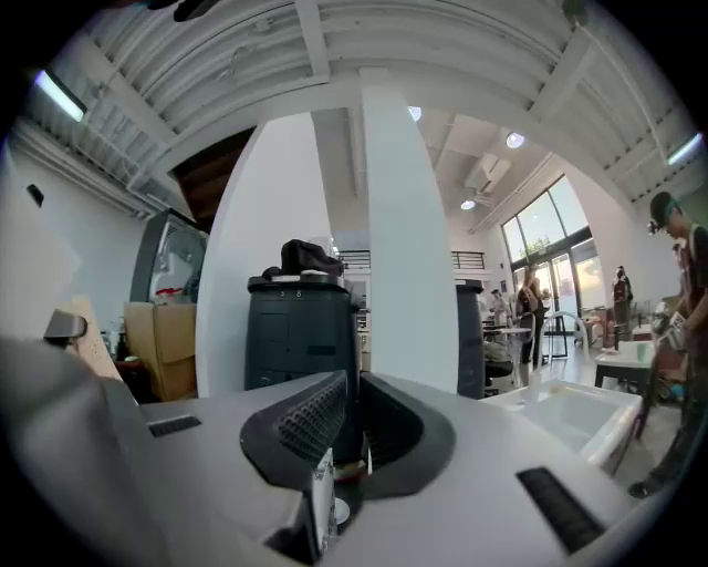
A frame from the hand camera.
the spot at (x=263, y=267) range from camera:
114 cm
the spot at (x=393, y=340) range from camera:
36 cm
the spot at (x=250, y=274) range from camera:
99 cm
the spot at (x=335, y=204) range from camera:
634 cm
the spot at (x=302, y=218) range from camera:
192 cm
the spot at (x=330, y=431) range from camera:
8 cm
